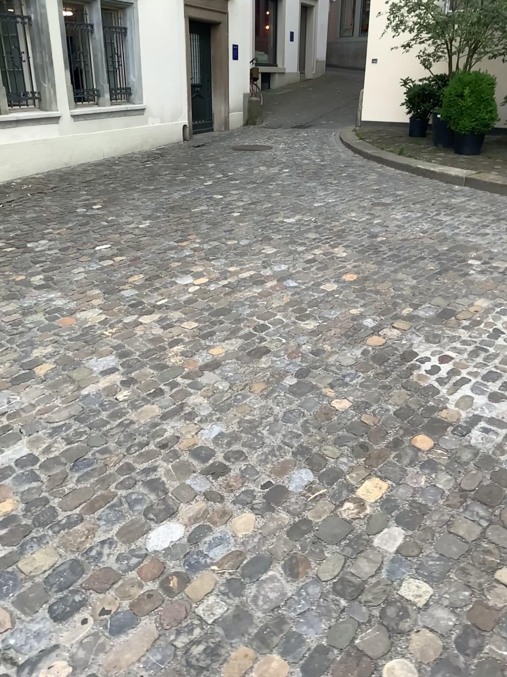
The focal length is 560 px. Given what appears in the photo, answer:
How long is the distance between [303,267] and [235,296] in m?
0.73

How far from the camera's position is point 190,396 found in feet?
8.61

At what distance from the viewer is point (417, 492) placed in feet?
6.73

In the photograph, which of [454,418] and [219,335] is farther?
[219,335]

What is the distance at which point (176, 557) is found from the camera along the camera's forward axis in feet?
5.89

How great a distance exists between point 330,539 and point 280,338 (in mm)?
1433

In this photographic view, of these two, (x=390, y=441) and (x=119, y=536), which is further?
(x=390, y=441)

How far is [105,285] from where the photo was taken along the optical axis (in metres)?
3.84

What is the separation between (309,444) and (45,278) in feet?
8.35

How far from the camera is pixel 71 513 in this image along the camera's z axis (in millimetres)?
1967

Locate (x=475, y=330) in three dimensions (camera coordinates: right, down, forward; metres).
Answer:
(1.26, 0.00, 3.19)

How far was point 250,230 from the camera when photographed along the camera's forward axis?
491cm

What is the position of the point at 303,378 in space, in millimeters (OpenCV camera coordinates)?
(251, 230, 2758)

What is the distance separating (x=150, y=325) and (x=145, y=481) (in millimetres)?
1329

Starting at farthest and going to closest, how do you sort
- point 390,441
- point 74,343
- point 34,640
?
1. point 74,343
2. point 390,441
3. point 34,640

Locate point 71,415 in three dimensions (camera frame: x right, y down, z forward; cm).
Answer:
(-80, 37, 249)

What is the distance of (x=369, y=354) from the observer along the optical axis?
2961 mm

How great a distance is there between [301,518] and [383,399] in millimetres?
847

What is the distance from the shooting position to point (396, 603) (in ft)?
5.38

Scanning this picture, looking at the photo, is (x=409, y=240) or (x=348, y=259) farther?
(x=409, y=240)

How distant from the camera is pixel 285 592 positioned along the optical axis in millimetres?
1676

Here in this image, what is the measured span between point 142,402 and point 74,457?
44cm

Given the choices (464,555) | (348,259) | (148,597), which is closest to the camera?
(148,597)
